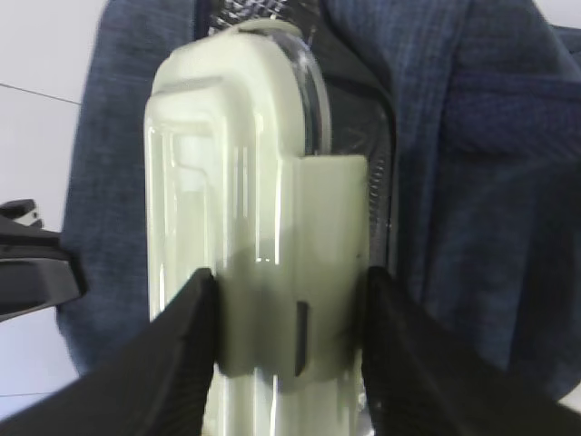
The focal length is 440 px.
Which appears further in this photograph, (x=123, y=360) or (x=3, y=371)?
(x=3, y=371)

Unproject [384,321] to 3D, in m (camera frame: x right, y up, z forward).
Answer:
(0.019, -0.024, 0.091)

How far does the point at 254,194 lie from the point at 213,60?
40 mm

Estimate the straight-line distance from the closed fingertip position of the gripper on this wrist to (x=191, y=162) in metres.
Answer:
0.05

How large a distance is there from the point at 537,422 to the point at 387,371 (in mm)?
34

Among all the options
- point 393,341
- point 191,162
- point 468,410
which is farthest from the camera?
point 191,162

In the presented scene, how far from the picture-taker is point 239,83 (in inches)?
4.04

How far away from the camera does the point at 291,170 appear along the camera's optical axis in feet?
0.30

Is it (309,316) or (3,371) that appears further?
(3,371)

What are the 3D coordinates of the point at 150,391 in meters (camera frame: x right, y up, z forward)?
(-0.021, -0.028, 0.066)

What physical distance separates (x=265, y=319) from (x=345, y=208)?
0.03 meters

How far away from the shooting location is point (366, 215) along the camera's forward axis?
103mm

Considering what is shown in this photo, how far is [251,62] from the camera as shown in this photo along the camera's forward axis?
10.0cm

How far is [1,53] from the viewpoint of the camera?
390 mm

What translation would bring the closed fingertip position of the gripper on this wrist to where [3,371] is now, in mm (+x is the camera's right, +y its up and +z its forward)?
(-257, -126, 278)

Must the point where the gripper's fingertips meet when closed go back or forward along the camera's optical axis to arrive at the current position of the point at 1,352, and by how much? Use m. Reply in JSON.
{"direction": "forward", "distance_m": 0.276}

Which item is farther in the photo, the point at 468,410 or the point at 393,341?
the point at 393,341

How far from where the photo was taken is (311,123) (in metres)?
0.10

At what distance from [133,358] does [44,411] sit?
0.02 m

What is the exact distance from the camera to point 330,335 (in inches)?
3.91

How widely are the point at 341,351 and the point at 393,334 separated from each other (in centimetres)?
2.1

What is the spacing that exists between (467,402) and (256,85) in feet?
0.23

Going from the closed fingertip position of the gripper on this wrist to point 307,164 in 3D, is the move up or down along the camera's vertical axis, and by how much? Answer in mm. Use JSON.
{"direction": "up", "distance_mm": 33}

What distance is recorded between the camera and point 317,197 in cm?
9.4

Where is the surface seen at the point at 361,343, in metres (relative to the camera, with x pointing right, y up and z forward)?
(0.017, -0.034, 0.108)

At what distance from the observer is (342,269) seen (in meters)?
0.10

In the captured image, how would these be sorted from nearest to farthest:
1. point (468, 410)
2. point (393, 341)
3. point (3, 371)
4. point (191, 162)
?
point (468, 410), point (393, 341), point (191, 162), point (3, 371)
